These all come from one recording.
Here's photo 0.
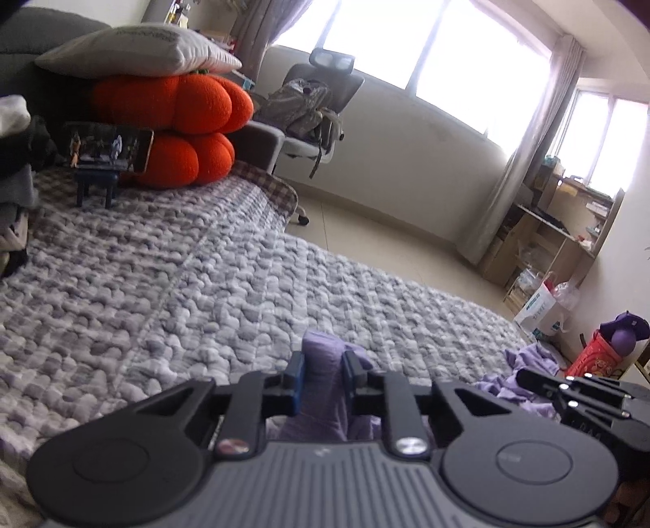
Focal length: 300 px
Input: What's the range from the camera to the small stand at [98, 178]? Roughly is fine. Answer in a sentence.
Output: It's roughly 0.35 metres from the lens.
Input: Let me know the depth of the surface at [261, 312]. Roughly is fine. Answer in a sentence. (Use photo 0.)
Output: It's 0.28 metres away.
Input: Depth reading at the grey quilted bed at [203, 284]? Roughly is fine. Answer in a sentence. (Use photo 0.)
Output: It's roughly 0.29 metres from the lens.
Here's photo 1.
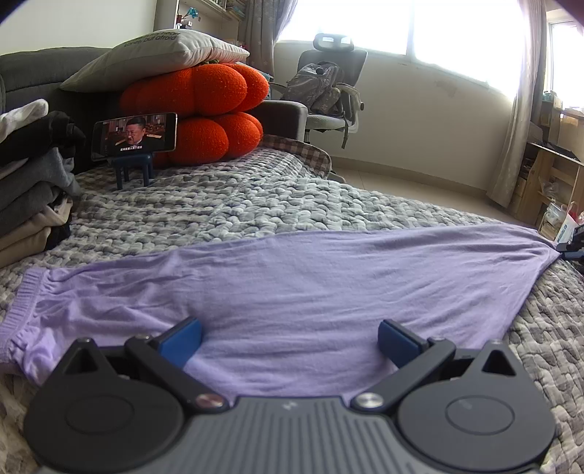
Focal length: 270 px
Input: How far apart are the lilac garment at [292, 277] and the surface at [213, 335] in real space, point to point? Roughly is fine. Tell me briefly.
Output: Approximately 0.07 metres.
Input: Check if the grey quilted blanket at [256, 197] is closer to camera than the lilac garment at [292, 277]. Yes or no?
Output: no
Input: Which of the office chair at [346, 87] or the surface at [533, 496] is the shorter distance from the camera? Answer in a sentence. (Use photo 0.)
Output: The closer one is the surface at [533, 496].
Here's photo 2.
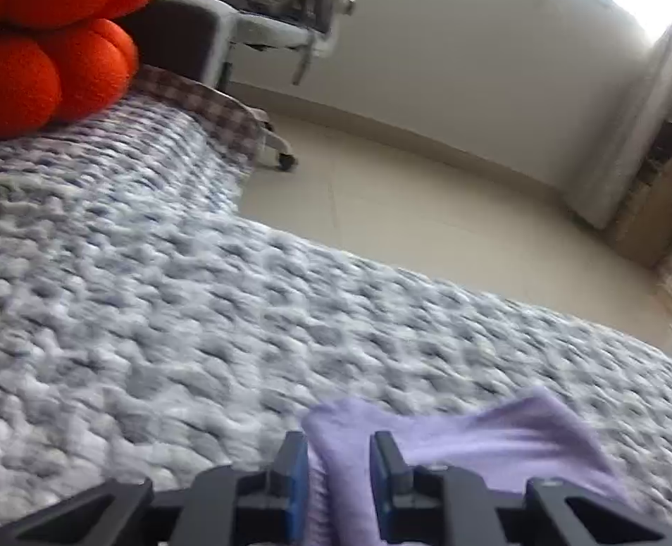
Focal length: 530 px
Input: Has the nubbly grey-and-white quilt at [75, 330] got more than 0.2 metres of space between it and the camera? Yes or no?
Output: yes
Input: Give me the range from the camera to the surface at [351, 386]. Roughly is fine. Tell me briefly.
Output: Looks like 0.29 metres.
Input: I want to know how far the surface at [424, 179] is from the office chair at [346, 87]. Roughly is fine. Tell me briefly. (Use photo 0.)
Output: About 1.06 metres, straight-line.
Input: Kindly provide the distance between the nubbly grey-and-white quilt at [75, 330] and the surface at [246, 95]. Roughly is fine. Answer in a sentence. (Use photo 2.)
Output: It's about 2.08 metres.
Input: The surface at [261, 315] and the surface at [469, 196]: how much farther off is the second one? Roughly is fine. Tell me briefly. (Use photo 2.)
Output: 1.84 metres.
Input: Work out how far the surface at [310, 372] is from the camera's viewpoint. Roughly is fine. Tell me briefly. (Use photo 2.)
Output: Maybe 0.29 metres.
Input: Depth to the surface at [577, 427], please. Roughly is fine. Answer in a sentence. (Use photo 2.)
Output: The camera is 0.26 metres from the surface at [577, 427].
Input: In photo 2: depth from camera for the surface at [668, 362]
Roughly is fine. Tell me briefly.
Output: Depth: 0.48 metres.
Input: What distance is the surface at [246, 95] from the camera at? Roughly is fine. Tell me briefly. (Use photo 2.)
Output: Close to 2.16 metres.
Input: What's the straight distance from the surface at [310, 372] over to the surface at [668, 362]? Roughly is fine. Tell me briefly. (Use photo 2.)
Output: Best guess: 0.42 metres.
